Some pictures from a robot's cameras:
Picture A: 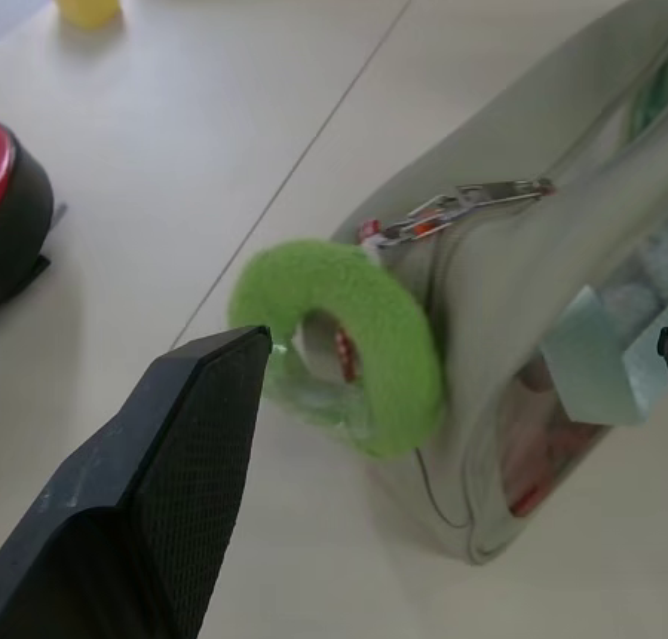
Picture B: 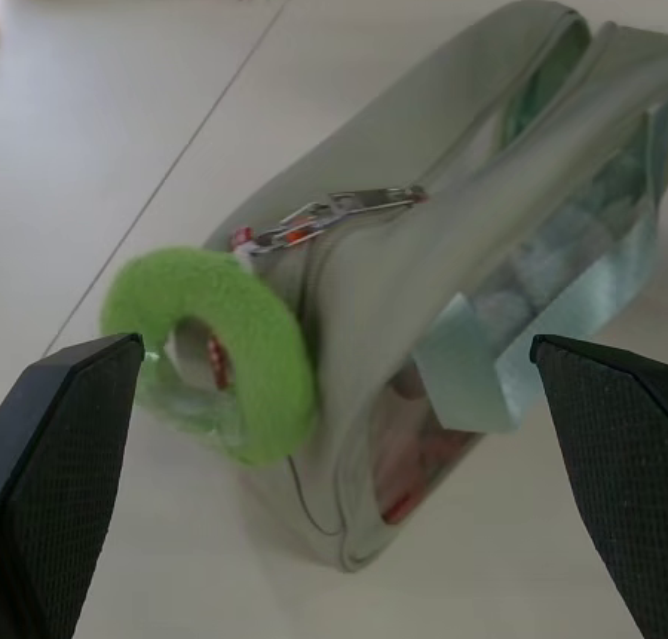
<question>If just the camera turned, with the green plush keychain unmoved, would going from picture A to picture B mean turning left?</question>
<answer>no</answer>
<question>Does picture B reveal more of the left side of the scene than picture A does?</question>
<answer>no</answer>
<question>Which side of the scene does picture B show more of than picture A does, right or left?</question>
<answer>right</answer>
